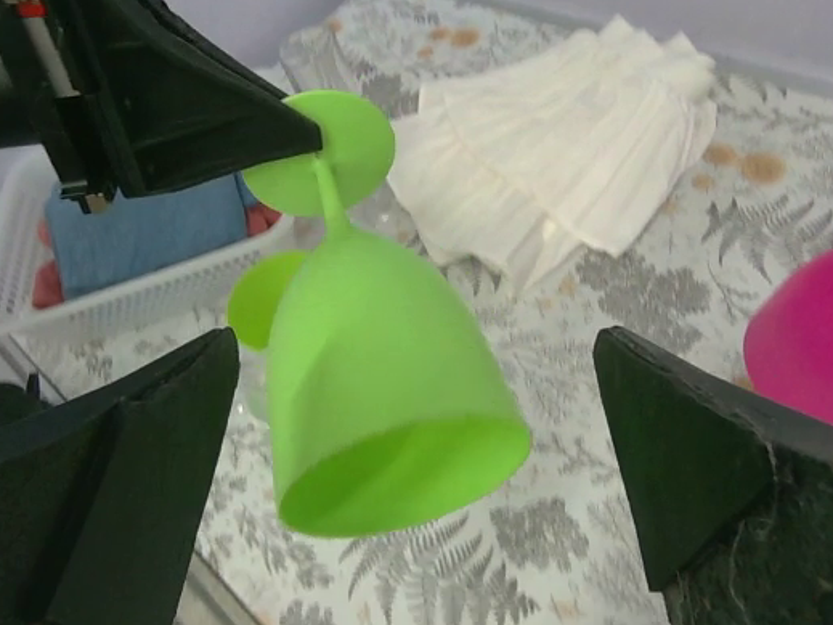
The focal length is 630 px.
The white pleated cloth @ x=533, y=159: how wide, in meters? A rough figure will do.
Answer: 0.34 meters
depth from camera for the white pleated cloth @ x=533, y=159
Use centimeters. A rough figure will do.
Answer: 62 centimeters
